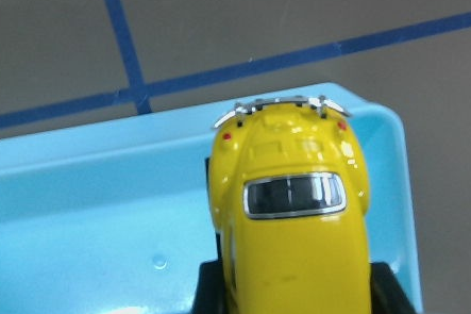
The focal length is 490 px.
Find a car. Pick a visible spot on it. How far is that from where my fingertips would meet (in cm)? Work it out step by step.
Where the fingertips would meet: pixel (295, 293), depth ≈ 16.0 cm
Car: pixel (288, 181), depth ≈ 13.1 cm
Forward = object depth − fingertip depth = 13.1 − 16.0 = -2.9 cm
Right of the fingertips ≈ -0.4 cm
Down from the fingertips ≈ -4.1 cm
Straight-line distance = √(forward² + right² + down²) = √((-2.9)² + (-0.4)² + (-4.1)²) = 5.0 cm
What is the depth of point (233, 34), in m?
0.321
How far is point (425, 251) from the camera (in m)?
0.362
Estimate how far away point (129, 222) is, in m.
0.349
